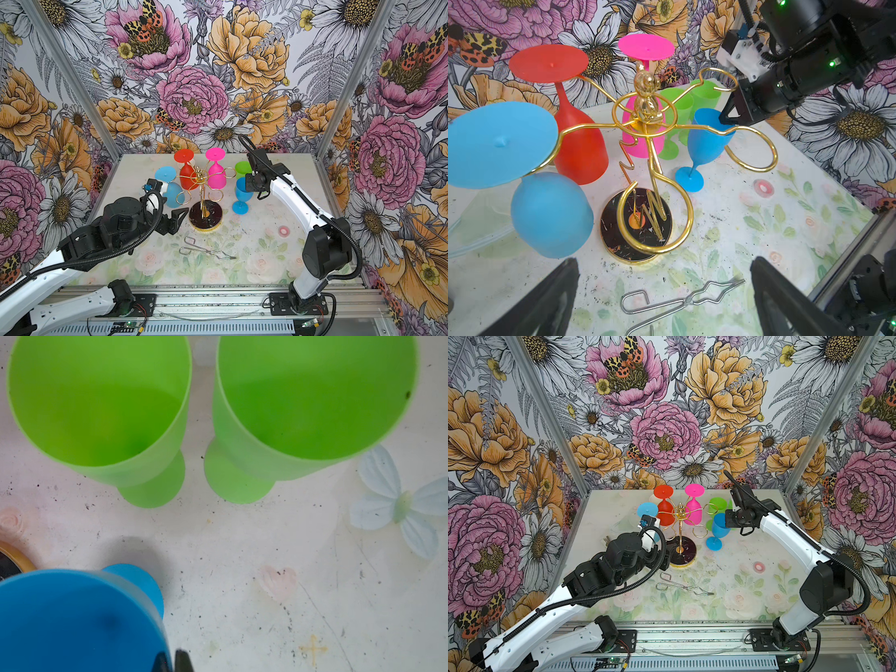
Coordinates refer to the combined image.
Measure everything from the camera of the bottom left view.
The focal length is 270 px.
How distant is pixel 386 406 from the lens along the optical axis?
13.8cm

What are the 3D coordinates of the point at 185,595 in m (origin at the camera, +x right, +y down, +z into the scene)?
(-0.040, 0.085, 0.266)

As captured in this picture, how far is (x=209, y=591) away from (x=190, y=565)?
2.9cm

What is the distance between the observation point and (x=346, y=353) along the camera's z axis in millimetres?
162

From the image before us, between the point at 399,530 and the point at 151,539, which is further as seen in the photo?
the point at 399,530

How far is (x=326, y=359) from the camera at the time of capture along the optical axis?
0.17 m

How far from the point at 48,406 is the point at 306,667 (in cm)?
29.4

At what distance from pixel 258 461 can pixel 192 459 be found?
0.15 m

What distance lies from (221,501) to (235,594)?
0.285 ft

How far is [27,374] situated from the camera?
114 millimetres

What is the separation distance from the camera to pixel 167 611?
0.26 meters

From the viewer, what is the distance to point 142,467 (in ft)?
0.41

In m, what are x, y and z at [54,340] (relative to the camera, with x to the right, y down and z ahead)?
(-0.084, -0.076, 0.123)

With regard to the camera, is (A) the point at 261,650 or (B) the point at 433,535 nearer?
(A) the point at 261,650

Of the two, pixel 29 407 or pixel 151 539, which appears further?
pixel 151 539

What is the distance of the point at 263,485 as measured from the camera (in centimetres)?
28.7

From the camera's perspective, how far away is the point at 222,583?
272mm
